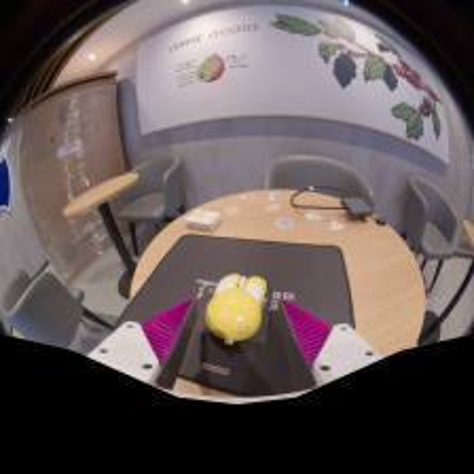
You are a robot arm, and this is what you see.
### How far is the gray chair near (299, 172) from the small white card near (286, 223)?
Around 785 mm.

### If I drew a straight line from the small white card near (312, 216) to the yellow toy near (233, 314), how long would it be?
About 307 mm.

